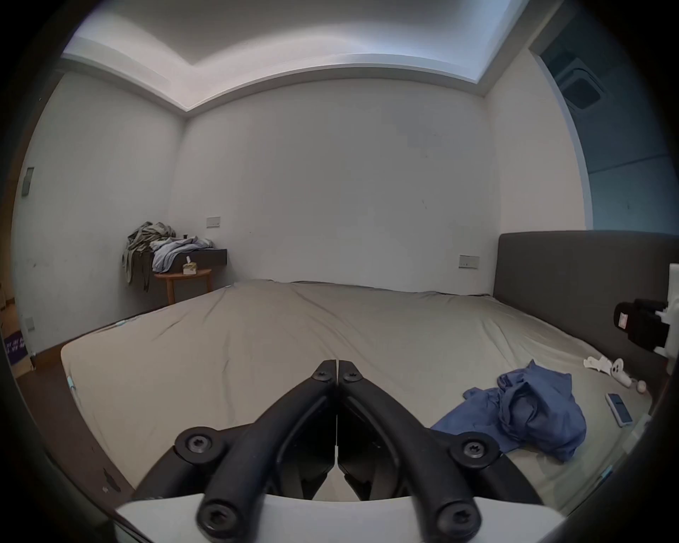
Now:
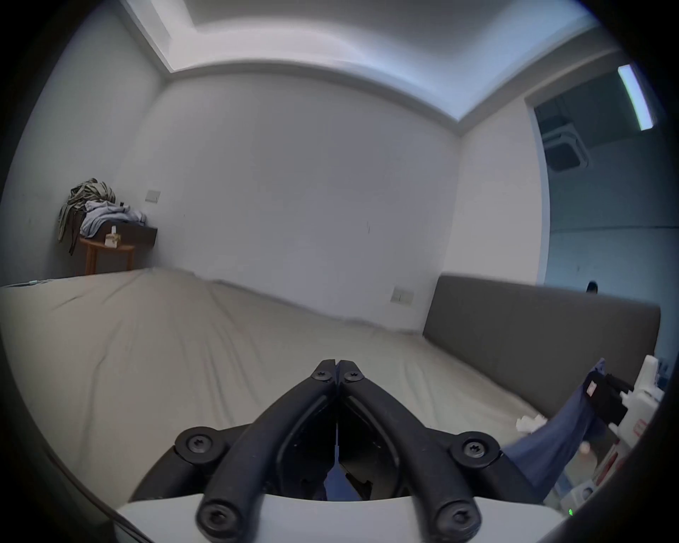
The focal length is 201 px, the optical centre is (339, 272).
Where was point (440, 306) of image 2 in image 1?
[504, 266]
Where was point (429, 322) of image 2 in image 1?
[497, 283]
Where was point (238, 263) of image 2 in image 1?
[312, 262]
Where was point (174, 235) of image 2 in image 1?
[244, 251]
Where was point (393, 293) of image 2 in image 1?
[459, 261]
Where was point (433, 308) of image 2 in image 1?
[498, 268]
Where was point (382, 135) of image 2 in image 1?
[410, 114]
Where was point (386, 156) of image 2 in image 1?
[420, 133]
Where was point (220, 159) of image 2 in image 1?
[268, 173]
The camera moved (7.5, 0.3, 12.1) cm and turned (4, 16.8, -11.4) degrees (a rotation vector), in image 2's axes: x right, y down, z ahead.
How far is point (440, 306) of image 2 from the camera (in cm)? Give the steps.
Same point in image 1: (504, 266)
Lens distortion: too large to triangulate
Depth by eye: about 130.6 cm
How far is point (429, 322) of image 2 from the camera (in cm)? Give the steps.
Same point in image 1: (497, 283)
Lens distortion: too large to triangulate
Depth by eye: about 138.2 cm
